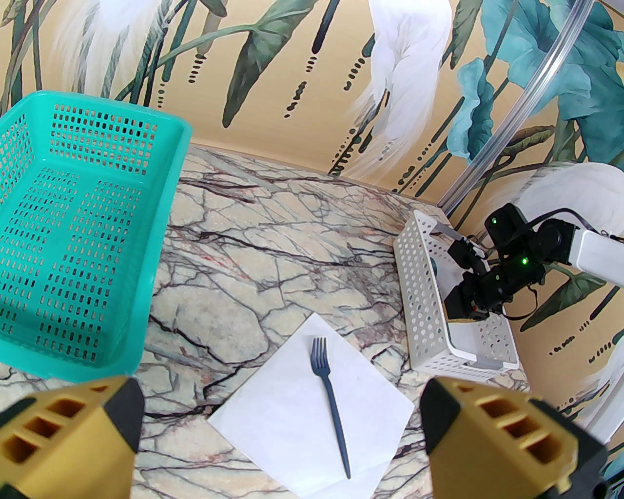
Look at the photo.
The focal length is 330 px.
Which of the two, the surface at 66,291 or the surface at 168,88, is further from the camera? Tell me briefly.

The surface at 168,88 is the farther one.

Of the two, the surface at 253,18 and the surface at 59,305, which one is farther back? Tell me briefly.

That's the surface at 253,18.

Find the distance between the surface at 404,246 and the camera. No need to be exact. Tell me briefly.

The depth is 551 millimetres.

I need to know: is the teal basket @ 157,243 over 100 millimetres from the camera? (yes/no)

yes

Does the surface at 20,184 or the surface at 396,205 sit farther from the camera? Tell me briefly.

It would be the surface at 396,205.

